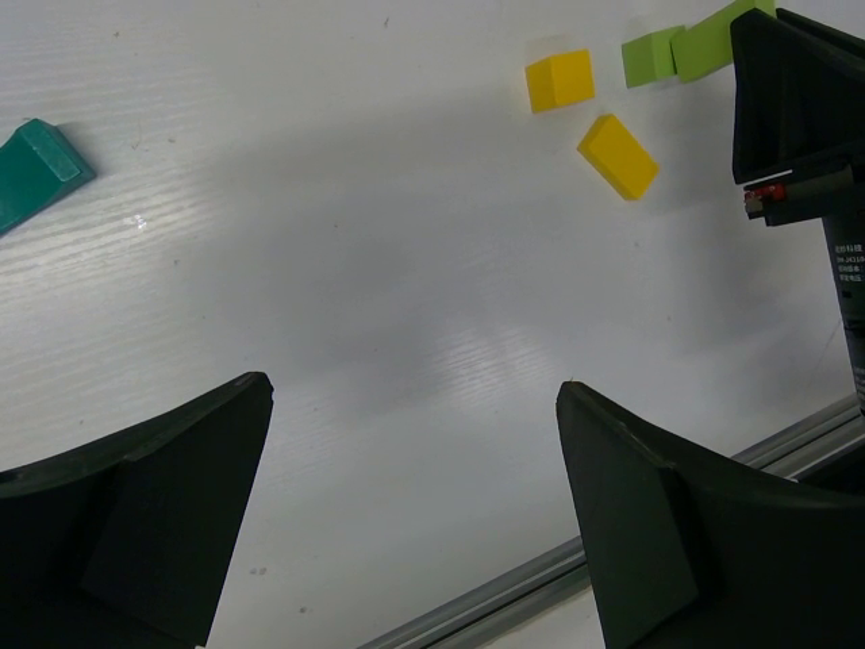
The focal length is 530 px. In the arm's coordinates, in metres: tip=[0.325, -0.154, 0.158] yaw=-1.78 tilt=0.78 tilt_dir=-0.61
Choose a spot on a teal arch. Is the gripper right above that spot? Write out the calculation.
Teal arch: pixel (35, 169)
Going straight down, the gripper lands at: (322, 314)
Error right in the picture ≈ -0.117 m
Error up in the picture ≈ 0.067 m
Picture right, in the arm's axes = (cos(yaw), sin(yaw)) = (cos(-1.78), sin(-1.78)) = (-0.208, -0.978)
Picture up, in the arm's axes = (-sin(yaw), cos(yaw)) = (0.978, -0.208)
Move = error right × picture right + error up × picture up = -0.117 × (-0.208, -0.978) + 0.067 × (0.978, -0.208) = (0.090, 0.100) m
New position = tip + move = (0.325, -0.154) + (0.090, 0.100) = (0.415, -0.054) m
Distance to move = √(0.090² + 0.100²) = 0.135 m
Lined up (within 0.02 m)? 0.135 ≥ 0.02, so no
